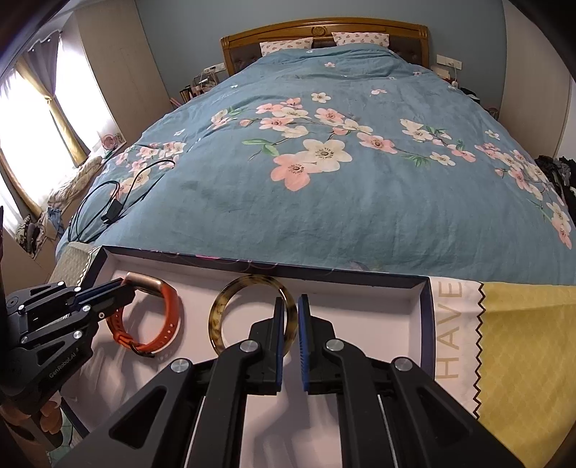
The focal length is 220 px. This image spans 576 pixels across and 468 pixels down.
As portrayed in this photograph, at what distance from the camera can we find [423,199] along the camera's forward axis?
278mm

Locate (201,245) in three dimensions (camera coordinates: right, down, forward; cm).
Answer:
(-12.8, 1.6, 31.1)

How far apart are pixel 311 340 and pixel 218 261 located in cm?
9.0

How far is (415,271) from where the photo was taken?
0.799ft

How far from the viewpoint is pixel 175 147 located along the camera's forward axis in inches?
26.73

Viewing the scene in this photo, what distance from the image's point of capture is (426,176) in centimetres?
31.6

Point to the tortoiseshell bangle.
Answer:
(219,310)

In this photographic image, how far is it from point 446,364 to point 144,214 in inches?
18.71

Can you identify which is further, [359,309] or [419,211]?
[419,211]

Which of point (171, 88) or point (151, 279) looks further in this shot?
point (171, 88)

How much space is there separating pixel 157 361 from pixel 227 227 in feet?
0.71

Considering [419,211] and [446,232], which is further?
[419,211]

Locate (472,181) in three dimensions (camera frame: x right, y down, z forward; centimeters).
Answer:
(35.0, -10.8, 30.5)

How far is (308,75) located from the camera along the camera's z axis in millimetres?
838

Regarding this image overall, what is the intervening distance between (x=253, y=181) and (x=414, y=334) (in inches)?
11.84

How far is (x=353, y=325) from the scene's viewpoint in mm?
127

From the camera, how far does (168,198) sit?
0.36 m

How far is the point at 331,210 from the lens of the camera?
0.29 m
